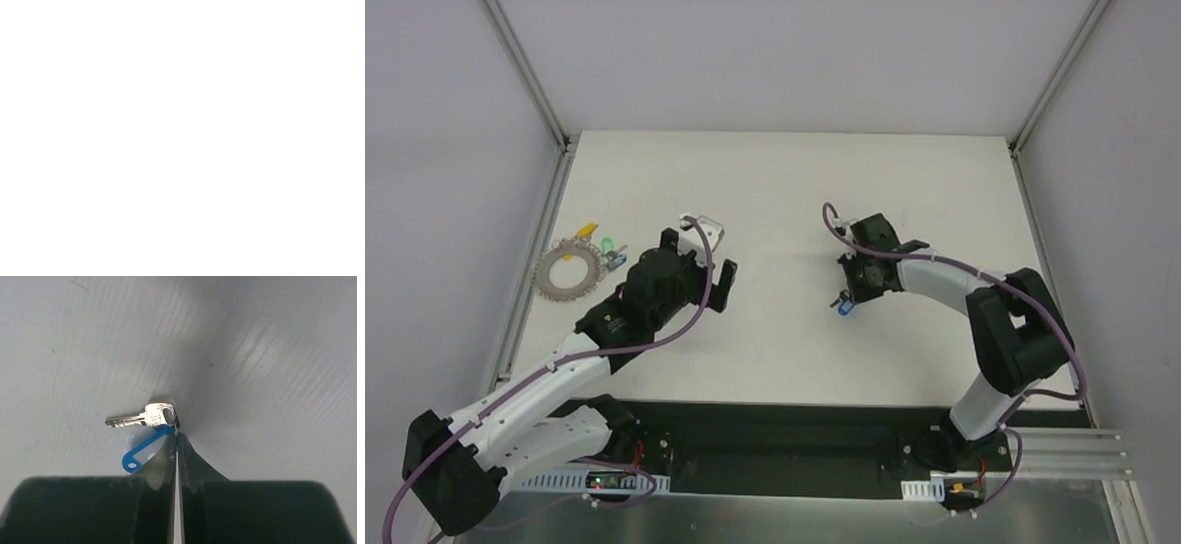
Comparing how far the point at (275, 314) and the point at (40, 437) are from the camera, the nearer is the point at (275, 314).
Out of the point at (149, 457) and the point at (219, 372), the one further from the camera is the point at (149, 457).
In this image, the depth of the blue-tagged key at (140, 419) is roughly 15 centimetres.
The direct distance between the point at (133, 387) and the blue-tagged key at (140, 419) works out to 2 centimetres.
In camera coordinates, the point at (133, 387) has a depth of 14 centimetres.
